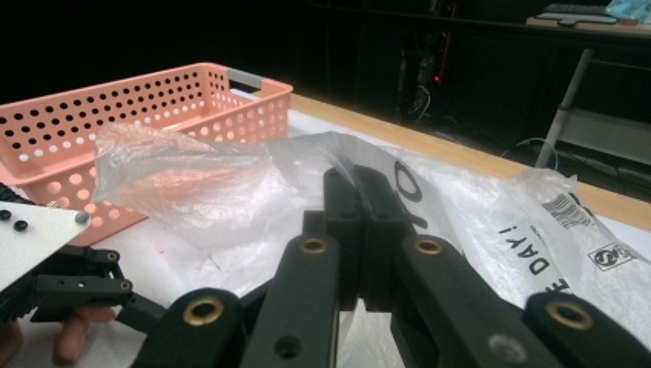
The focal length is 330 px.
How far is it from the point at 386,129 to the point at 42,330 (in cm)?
47.0

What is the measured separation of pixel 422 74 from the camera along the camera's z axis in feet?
5.94

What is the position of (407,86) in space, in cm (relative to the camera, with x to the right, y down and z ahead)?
(44.9, -52.9, 180.9)

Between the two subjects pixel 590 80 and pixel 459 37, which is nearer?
pixel 590 80

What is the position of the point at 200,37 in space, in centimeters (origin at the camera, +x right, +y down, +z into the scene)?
(-46.9, -55.2, 125.1)

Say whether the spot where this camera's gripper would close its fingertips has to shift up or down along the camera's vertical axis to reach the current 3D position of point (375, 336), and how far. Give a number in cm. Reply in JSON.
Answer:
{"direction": "down", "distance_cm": 9.3}

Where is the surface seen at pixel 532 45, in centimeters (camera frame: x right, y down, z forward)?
(87.9, -59.0, 140.6)

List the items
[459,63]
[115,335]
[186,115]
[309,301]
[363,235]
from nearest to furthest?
[309,301] → [363,235] → [115,335] → [186,115] → [459,63]

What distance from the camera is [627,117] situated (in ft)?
4.02

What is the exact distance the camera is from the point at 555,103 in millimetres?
1380

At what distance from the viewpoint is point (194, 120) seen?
53.1 centimetres

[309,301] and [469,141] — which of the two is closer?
[309,301]

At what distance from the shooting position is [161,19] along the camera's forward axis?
3.677 ft

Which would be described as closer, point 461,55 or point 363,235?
point 363,235

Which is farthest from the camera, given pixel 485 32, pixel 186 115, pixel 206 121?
pixel 485 32

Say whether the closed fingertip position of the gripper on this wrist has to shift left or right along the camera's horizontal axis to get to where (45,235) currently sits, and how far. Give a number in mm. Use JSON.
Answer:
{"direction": "left", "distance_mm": 156}

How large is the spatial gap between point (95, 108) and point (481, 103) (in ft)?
5.57

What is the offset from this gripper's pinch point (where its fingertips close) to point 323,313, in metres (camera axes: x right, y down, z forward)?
(-0.009, 0.014, -0.059)

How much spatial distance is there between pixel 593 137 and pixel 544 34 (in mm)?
728

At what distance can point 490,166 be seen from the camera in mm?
441

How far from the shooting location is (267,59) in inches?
58.58

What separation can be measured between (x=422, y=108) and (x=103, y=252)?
181.8cm

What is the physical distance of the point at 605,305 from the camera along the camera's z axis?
0.720 ft

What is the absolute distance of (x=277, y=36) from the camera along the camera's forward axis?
1.44m

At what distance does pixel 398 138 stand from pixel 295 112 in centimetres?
18.1

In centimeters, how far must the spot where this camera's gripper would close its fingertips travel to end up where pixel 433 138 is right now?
43.8

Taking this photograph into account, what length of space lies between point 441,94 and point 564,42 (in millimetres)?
1073
